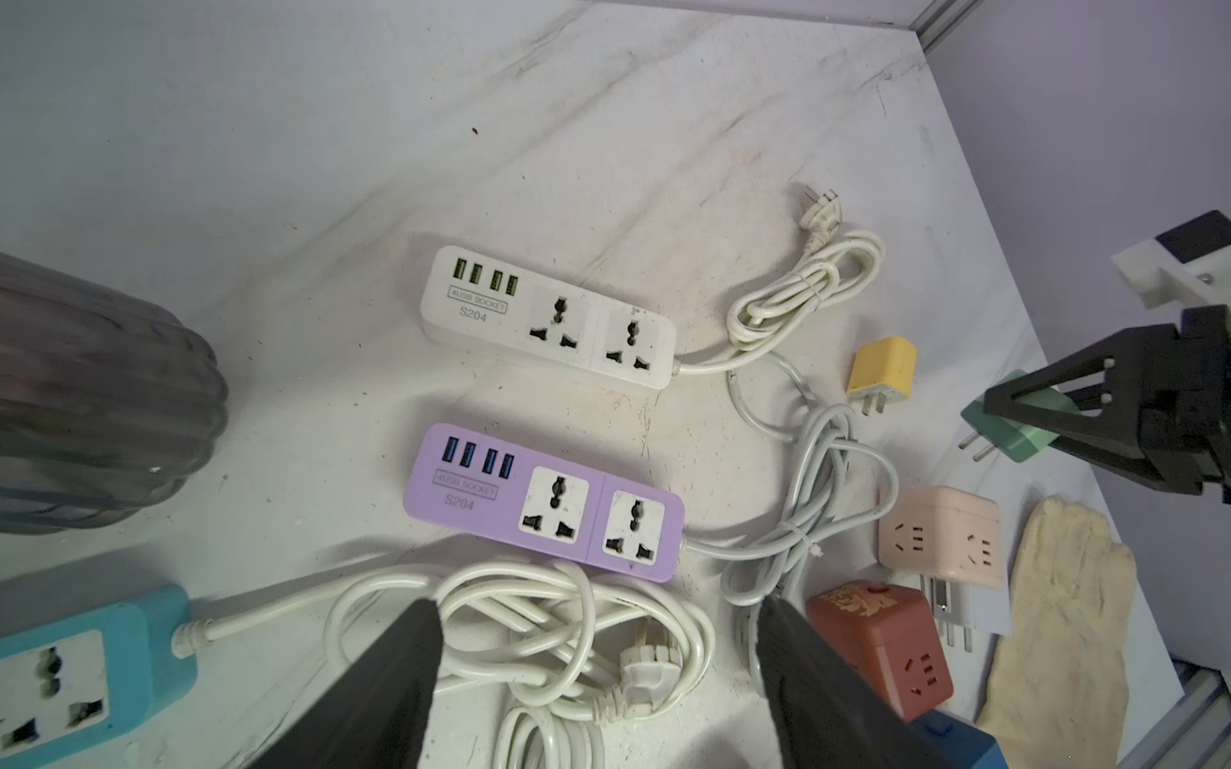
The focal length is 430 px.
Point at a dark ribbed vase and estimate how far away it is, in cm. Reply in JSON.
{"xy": [100, 412], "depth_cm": 15.6}
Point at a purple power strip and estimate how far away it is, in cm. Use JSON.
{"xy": [542, 502], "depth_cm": 24.0}
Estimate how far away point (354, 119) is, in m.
0.286
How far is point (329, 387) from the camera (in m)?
0.247
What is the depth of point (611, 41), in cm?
37.0
